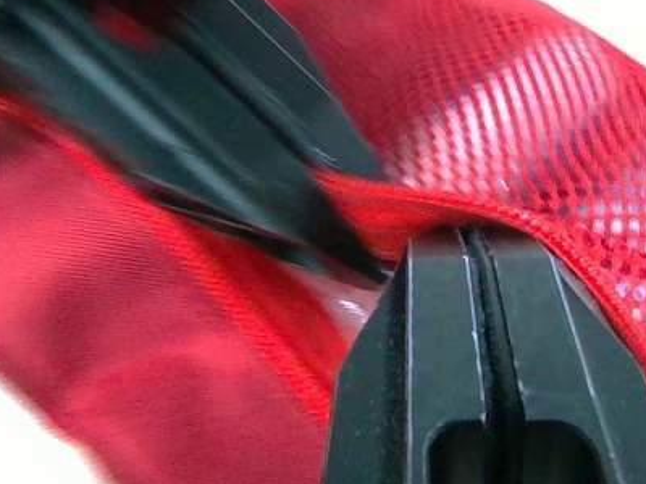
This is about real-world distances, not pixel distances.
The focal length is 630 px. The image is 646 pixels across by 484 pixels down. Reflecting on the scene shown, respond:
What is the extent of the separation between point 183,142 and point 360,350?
1.78 inches

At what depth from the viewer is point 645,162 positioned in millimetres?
113

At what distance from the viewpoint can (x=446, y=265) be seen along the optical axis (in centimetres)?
7.5

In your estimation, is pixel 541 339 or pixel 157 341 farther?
pixel 157 341

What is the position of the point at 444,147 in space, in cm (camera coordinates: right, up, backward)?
(2.2, 1.7, -11.2)

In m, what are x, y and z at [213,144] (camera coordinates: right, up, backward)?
(-0.016, 0.015, -0.095)

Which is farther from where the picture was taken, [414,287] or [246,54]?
[246,54]

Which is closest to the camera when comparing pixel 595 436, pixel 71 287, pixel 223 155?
pixel 595 436

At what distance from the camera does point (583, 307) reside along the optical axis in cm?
6.7

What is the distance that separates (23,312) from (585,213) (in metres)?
0.107

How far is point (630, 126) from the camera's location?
0.117m

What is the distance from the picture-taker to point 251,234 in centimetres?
9.9

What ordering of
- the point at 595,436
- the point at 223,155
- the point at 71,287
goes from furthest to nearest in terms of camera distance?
1. the point at 71,287
2. the point at 223,155
3. the point at 595,436

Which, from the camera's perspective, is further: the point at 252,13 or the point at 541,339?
the point at 252,13

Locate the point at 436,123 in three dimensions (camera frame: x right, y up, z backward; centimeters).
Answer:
(2.1, 2.2, -11.5)

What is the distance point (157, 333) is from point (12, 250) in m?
0.033

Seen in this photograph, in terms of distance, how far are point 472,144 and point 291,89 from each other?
1.41 inches

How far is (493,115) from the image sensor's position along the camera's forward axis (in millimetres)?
116

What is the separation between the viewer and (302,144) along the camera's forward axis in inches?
3.72

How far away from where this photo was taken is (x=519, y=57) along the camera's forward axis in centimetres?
12.4

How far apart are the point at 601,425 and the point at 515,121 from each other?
0.072 meters

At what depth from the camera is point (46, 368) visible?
0.130 metres
